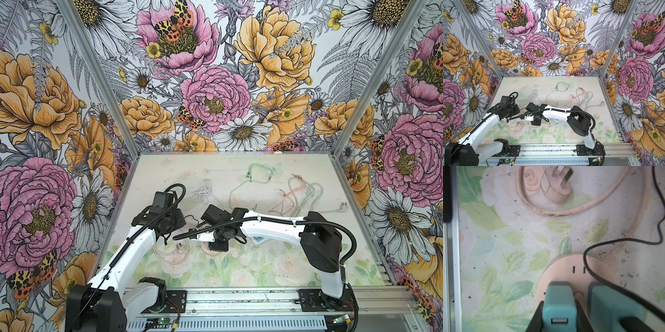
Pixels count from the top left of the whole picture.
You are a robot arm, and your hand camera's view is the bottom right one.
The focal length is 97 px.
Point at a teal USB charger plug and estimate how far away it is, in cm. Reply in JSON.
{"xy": [559, 298], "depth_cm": 8.2}
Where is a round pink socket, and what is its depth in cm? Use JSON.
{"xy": [573, 262], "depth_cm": 11.5}
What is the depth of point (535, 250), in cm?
14.0
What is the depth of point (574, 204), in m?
0.139
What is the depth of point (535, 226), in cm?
13.9
